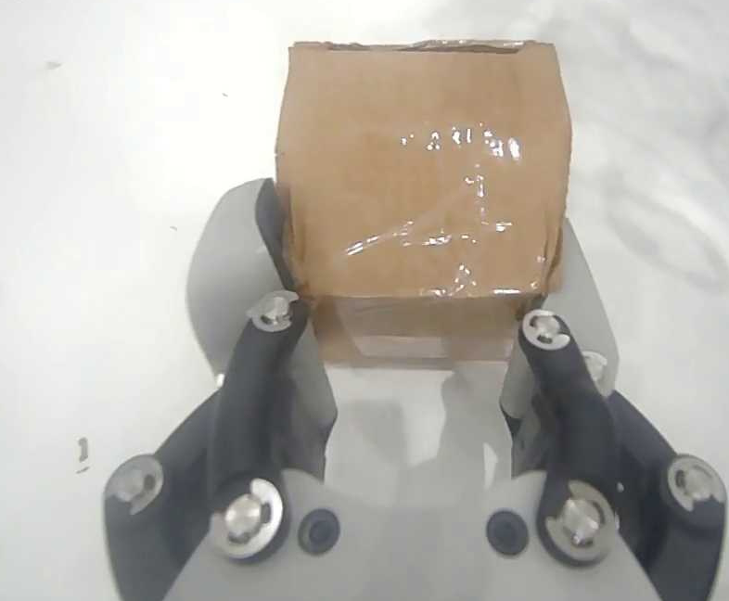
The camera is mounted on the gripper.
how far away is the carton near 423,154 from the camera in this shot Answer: 106 millimetres.
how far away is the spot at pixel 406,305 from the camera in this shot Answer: 109 millimetres.
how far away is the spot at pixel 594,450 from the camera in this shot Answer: 71 millimetres.
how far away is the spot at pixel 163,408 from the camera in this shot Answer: 181 millimetres.
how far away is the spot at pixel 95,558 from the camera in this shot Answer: 168 millimetres.
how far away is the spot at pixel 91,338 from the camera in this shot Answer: 193 millimetres.
